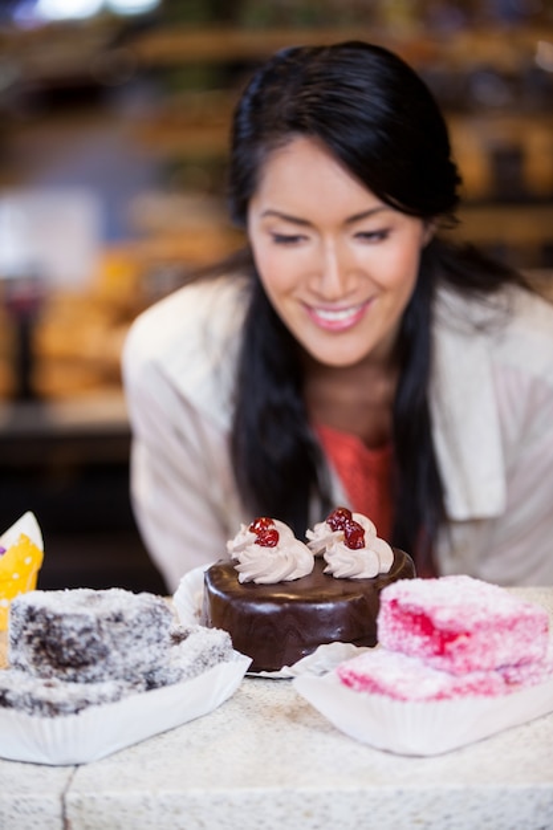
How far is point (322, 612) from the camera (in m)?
1.25
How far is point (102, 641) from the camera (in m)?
1.17
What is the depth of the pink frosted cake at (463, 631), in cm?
116.6
